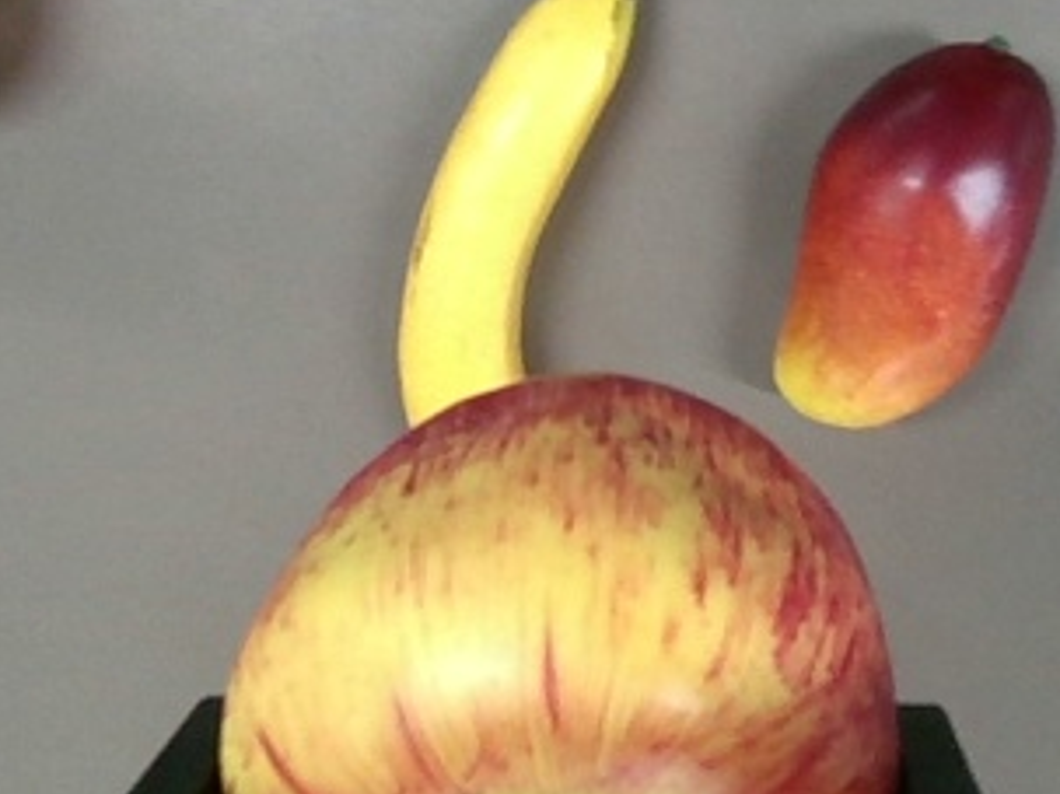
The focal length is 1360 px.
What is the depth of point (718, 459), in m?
0.138
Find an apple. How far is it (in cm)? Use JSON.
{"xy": [557, 694], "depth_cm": 12.0}
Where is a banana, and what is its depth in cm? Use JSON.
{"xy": [505, 176], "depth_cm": 40.4}
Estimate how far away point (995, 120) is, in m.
0.378
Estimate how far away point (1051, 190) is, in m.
0.431
